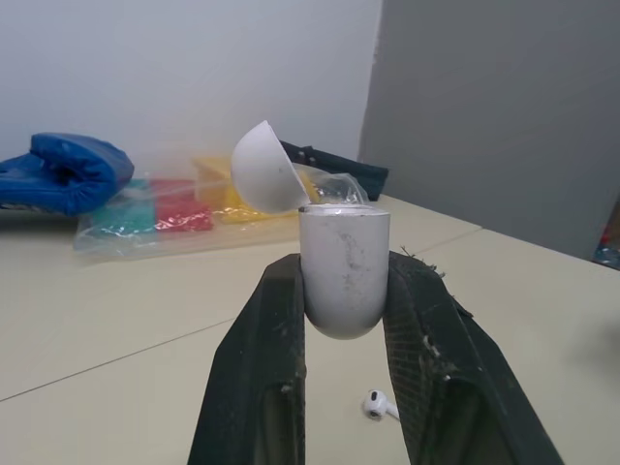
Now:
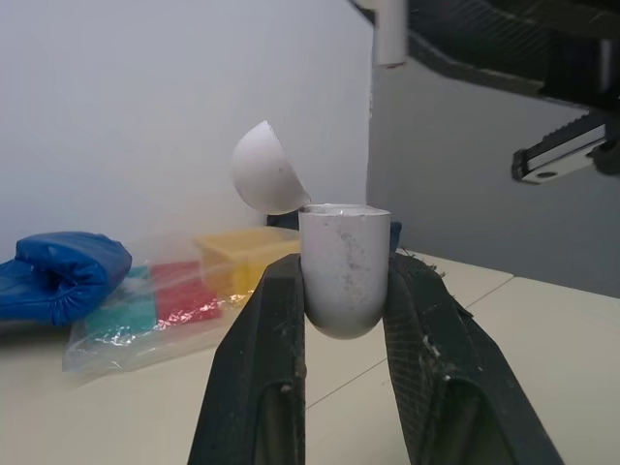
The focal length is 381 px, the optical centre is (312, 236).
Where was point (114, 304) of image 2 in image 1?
[117, 204]
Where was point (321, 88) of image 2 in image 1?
[328, 26]
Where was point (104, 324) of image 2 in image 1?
[109, 218]
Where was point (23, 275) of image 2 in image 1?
[34, 170]
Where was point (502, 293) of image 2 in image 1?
[467, 239]
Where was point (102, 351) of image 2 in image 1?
[108, 239]
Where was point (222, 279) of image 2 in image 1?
[217, 192]
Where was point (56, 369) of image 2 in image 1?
[67, 251]
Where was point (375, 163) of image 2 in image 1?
[372, 109]
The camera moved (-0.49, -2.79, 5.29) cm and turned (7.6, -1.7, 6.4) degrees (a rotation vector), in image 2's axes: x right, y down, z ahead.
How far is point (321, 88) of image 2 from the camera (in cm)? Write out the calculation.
Match in image 1: (328, 26)
Lens distortion: small
Corrected for the turn = (328, 26) rotated by (-7.6, 1.7, -6.4) degrees = (319, 86)
Parallax in x = 319 − 321 = -2 px, too small to triangulate
Depth by eye ≈ 82.7 cm
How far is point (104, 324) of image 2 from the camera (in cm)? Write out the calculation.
Match in image 1: (109, 218)
Lens distortion: small
Corrected for the turn = (109, 218) rotated by (-7.6, 1.7, -6.4) degrees = (124, 290)
Parallax in y = 290 − 324 = -34 px
Pixels from centre = 290 − 236 = 54 px
Depth = (focal length × move down − pixels from centre × move ahead) / parallax = (381 × (-2.79) − 54 × 5.29) / (-34) = (-1062.99 − 285.66) / (-34) = -1348.65 / (-34) = 39.7 cm
